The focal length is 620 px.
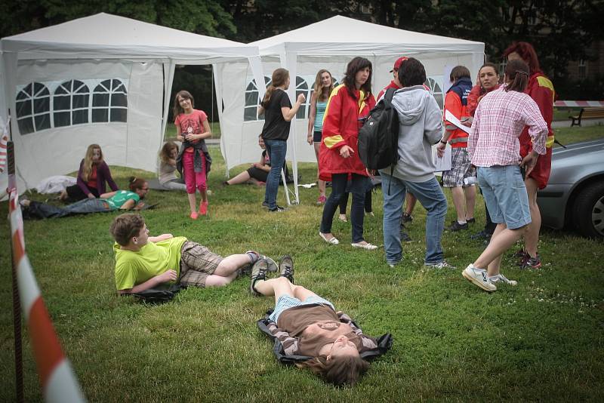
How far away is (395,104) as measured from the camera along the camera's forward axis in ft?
18.4

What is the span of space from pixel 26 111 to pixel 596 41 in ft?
112

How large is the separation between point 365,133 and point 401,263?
1380 millimetres

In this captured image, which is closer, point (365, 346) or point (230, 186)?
point (365, 346)

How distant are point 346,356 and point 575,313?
6.92ft

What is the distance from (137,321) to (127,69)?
8849 mm

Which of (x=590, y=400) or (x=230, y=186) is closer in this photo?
(x=590, y=400)

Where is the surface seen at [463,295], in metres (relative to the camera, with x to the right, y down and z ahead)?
(1.34, 0.78, 5.17)

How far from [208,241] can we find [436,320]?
350cm

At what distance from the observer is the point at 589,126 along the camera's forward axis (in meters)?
22.2

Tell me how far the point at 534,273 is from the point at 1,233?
6475 mm

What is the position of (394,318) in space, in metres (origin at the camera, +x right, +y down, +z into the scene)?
(0.70, 0.89, 4.72)

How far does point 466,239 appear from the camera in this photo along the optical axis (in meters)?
7.16

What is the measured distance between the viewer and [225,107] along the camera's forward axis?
41.0ft

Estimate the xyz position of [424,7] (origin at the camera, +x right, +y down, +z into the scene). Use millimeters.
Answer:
(5833, -9207, 29625)

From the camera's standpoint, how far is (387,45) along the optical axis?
10.3 m

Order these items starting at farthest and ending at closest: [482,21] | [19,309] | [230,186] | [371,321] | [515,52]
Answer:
[482,21]
[230,186]
[515,52]
[371,321]
[19,309]

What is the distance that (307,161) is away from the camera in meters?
13.6

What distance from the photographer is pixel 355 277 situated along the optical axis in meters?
5.76

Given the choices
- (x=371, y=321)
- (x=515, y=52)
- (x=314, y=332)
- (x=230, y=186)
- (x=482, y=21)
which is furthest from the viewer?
(x=482, y=21)

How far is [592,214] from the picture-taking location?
6832mm

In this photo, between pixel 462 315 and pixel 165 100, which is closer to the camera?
pixel 462 315

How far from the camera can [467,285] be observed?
5418 millimetres
